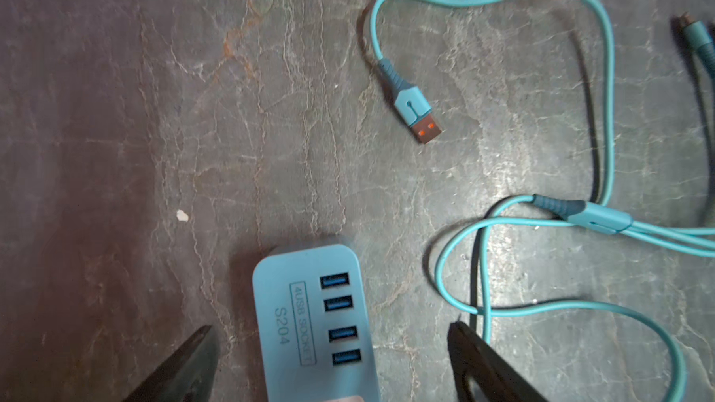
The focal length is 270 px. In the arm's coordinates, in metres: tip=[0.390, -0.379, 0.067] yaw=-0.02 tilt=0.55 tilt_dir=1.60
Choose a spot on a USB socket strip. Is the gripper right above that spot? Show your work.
USB socket strip: pixel (280, 360)
Where the gripper would land: (334, 312)
Error right in the image ≈ -0.024 m
Error up in the image ≈ -0.019 m
Image right, in the arm's axes = (cos(yaw), sin(yaw)) = (cos(-0.02), sin(-0.02)) = (1.000, -0.020)
Image up, in the arm's axes = (-sin(yaw), cos(yaw)) = (0.020, 1.000)
Move = error right × image right + error up × image up = -0.024 × (1.000, -0.020) + (-0.019) × (0.020, 1.000) = (-0.024, -0.019) m
Target = tip + move = (0.390, -0.379) + (-0.024, -0.019) = (0.366, -0.398) m
Distance to move = √((-0.024)² + (-0.019)²) = 0.031 m
Lined up (within 0.02 m)? 0.031 ≥ 0.02, so no
